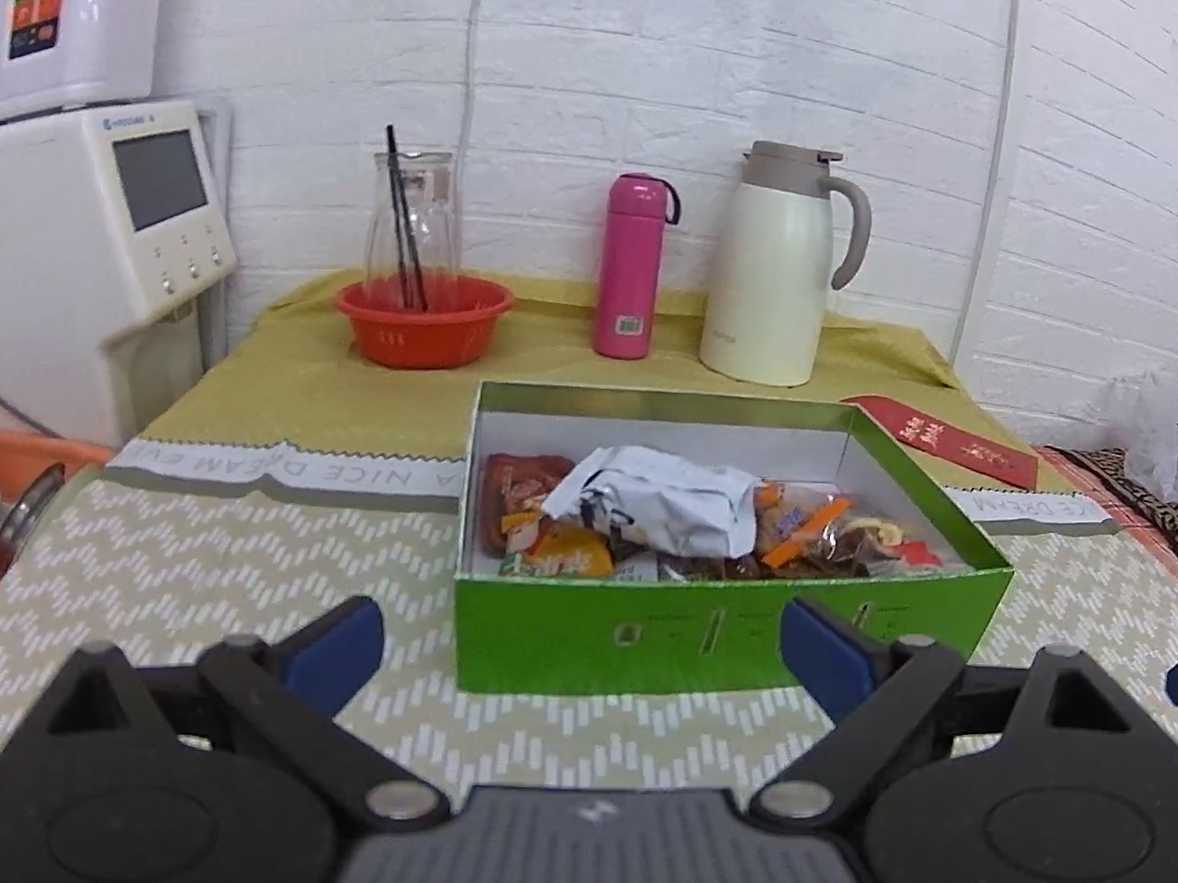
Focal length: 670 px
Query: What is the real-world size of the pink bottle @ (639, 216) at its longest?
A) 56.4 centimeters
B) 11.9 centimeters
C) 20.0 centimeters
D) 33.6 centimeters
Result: C
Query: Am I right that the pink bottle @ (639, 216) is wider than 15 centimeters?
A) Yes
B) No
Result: B
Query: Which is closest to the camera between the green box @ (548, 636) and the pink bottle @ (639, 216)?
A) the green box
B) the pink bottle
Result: A
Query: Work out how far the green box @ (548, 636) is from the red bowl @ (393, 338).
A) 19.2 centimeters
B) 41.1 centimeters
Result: B
